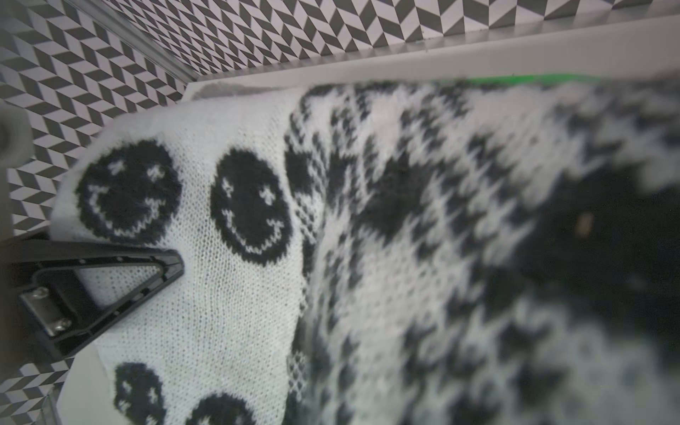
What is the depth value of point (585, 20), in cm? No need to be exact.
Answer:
21
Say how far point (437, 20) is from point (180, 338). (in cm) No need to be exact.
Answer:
36
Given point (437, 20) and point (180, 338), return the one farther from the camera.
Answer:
point (437, 20)
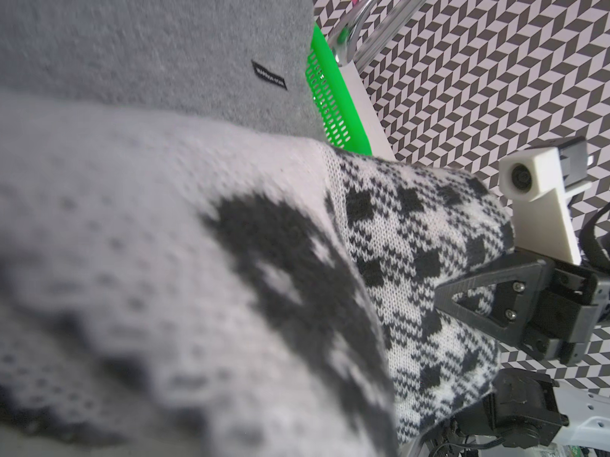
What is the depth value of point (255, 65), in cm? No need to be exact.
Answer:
27
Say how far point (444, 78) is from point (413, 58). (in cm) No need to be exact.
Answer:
10
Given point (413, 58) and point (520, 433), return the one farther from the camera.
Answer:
point (413, 58)
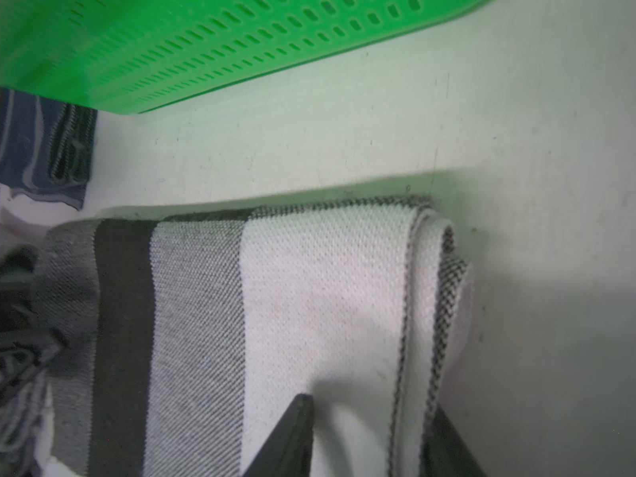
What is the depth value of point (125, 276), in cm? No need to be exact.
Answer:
16
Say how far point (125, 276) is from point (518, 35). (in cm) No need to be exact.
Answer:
21
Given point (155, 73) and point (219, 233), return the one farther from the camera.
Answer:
point (155, 73)
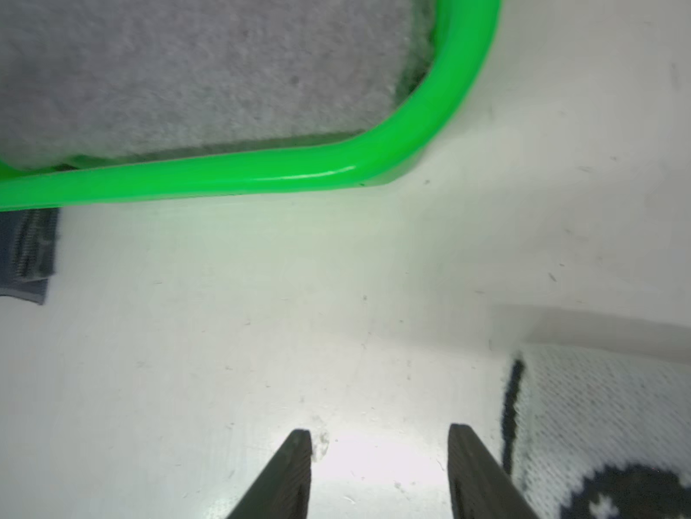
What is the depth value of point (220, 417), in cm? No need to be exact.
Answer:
22
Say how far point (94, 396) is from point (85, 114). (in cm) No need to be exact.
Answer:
22
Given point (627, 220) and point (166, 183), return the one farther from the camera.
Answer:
point (627, 220)
